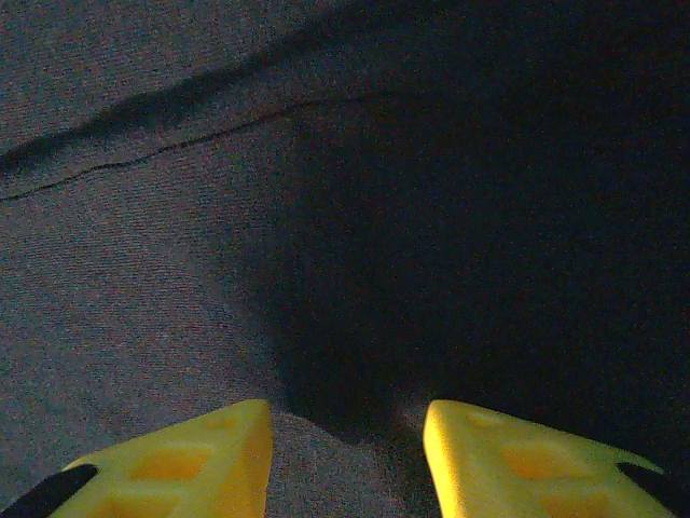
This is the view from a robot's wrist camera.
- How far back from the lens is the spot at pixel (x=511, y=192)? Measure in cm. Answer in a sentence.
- From the lens, the spot at pixel (x=511, y=192) is about 7.0 centimetres away.
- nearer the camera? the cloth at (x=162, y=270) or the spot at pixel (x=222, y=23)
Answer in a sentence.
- Between the cloth at (x=162, y=270) and the spot at pixel (x=222, y=23), the lens is nearest to the spot at pixel (x=222, y=23).
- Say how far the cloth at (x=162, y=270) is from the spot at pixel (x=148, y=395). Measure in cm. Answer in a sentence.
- The 3D distance between the cloth at (x=162, y=270) and the spot at pixel (x=148, y=395) comes to 4.2 centimetres.
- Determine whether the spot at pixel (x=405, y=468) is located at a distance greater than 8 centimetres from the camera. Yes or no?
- Yes
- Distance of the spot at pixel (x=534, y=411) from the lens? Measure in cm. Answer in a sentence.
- Relative to the camera, the spot at pixel (x=534, y=411) sits at a depth of 8.2 centimetres.
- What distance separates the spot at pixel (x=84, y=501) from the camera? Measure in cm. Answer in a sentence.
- The spot at pixel (x=84, y=501) appears at a camera distance of 5.5 centimetres.
